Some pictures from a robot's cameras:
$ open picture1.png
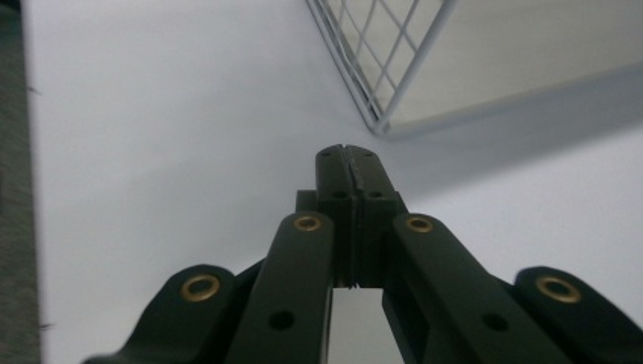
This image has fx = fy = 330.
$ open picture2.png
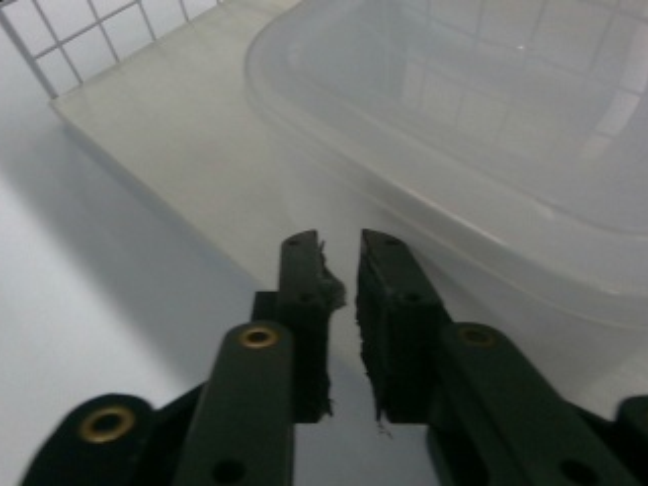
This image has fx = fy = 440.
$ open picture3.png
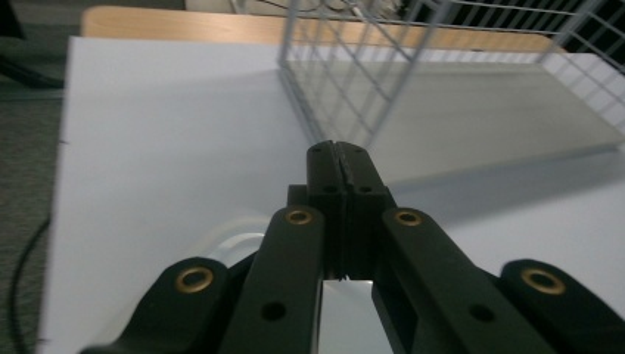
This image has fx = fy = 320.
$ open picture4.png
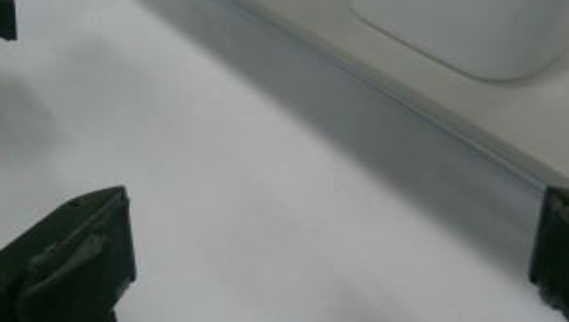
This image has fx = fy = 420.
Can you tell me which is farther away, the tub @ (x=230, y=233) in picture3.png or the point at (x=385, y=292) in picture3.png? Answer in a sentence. I'd go with the tub @ (x=230, y=233) in picture3.png.
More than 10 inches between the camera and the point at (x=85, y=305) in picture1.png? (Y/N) N
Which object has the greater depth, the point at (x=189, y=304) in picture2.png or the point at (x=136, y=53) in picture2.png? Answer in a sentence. The point at (x=136, y=53) in picture2.png is farther.
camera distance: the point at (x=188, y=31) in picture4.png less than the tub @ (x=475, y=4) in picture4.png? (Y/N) N
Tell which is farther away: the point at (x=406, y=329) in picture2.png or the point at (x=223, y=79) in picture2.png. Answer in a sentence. The point at (x=223, y=79) in picture2.png, it's more distant.
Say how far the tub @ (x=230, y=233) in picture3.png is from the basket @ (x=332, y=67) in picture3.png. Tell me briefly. roughly 8 inches
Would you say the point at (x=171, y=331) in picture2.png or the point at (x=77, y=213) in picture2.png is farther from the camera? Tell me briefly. The point at (x=77, y=213) in picture2.png, by depth.
